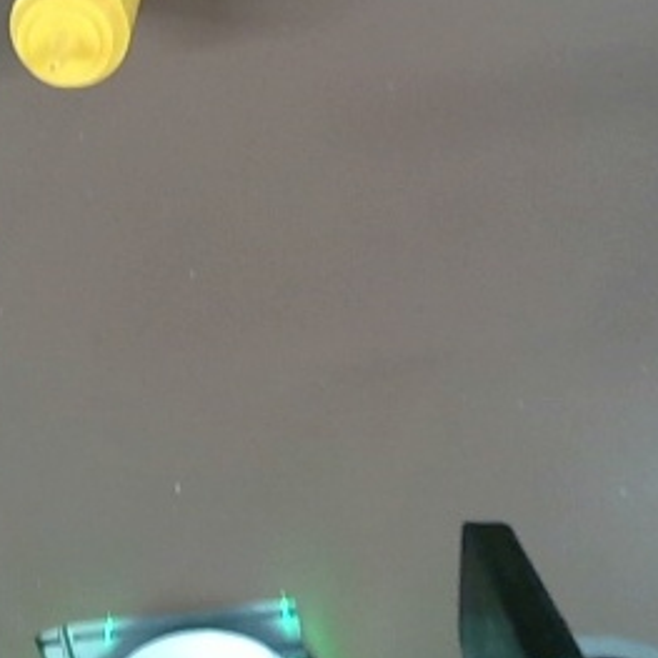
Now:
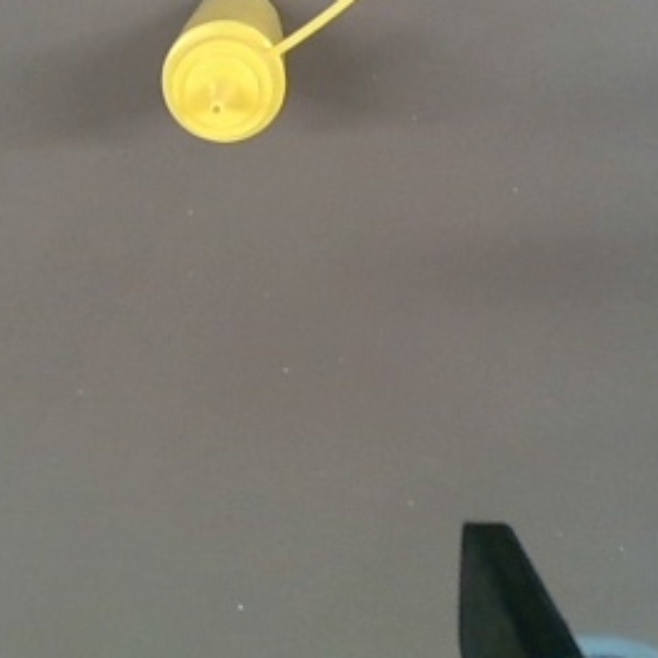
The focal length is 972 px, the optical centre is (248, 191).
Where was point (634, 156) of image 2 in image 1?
[500, 44]
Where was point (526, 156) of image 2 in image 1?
[397, 53]
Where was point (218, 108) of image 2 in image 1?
[61, 61]
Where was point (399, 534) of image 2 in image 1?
[315, 409]
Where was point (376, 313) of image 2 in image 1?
[270, 214]
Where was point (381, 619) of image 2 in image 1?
[308, 485]
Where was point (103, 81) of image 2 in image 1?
out of view
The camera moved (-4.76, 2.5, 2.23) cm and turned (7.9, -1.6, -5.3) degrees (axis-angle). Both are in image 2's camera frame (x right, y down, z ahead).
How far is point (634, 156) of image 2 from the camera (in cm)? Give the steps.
Match in image 1: (500, 44)
Lens distortion: small
Without the rotation = (500, 44) rotated by (-7.9, 1.6, 5.3) degrees = (533, 203)
Disparity in x = 533 - 634 = -101 px
Pixels from centre = 533 - 248 = 285 px
Depth = (focal length · move right - pixels from centre · move ahead) / disparity = (972 · (-4.76) - 285 · 2.23) / (-101) = (-4626.72 - 635.55) / (-101) = -5262.27 / (-101) = 52.1 cm
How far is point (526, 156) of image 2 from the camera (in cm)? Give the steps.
Match in image 1: (397, 53)
Lens distortion: small
Without the rotation = (397, 53) rotated by (-7.9, 1.6, 5.3) degrees = (429, 203)
Disparity in x = 429 - 526 = -97 px
Pixels from centre = 429 - 248 = 181 px
Depth = (focal length · move right - pixels from centre · move ahead) / disparity = (972 · (-4.76) - 181 · 2.23) / (-97) = (-4626.72 - 403.63) / (-97) = -5030.35 / (-97) = 51.9 cm
